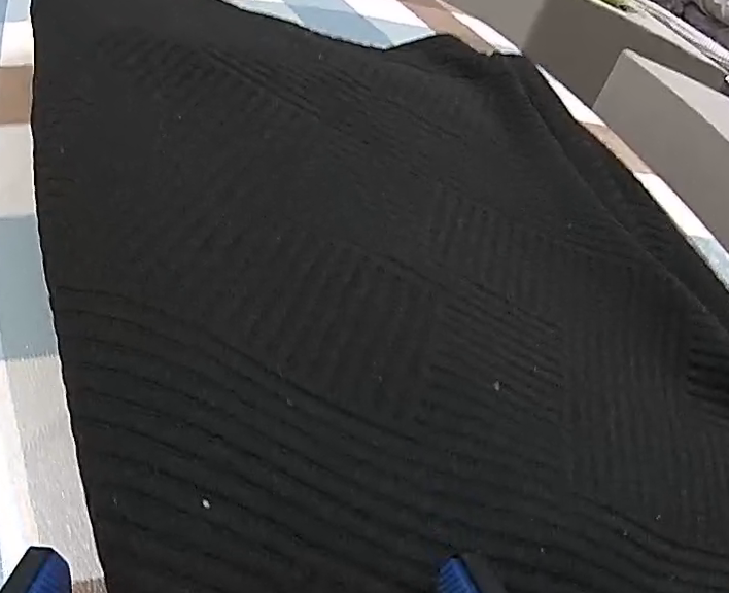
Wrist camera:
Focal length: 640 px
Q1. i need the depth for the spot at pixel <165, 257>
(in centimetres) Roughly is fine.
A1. 19 cm

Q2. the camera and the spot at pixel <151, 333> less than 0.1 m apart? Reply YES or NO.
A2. NO

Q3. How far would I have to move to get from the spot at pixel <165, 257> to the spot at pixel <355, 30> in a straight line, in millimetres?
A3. 381 mm

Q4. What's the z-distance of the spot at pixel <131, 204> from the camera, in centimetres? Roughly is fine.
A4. 21 cm

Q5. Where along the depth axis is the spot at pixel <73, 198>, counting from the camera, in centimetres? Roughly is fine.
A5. 20 cm

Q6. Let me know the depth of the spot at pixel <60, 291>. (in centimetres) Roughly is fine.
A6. 17 cm

